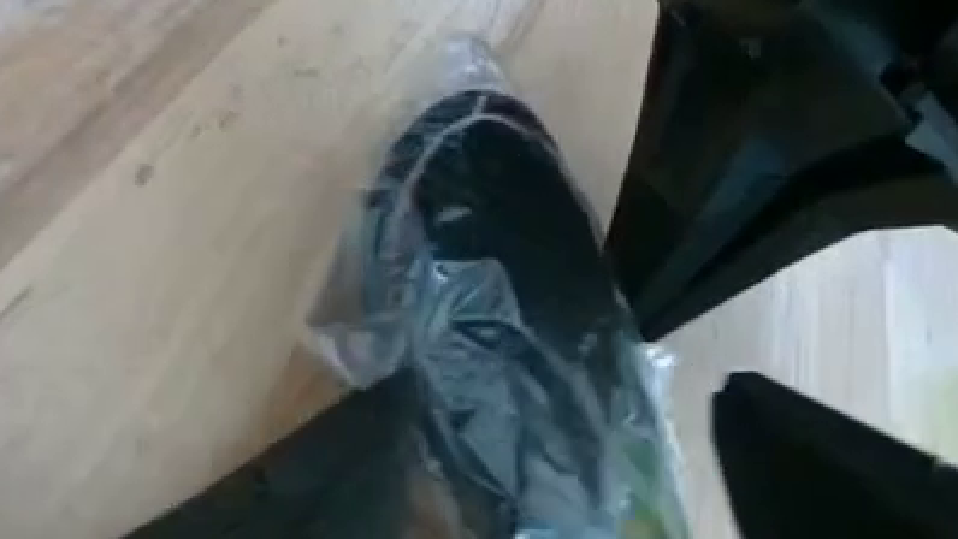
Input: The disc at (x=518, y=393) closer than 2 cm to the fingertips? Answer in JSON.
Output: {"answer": true}
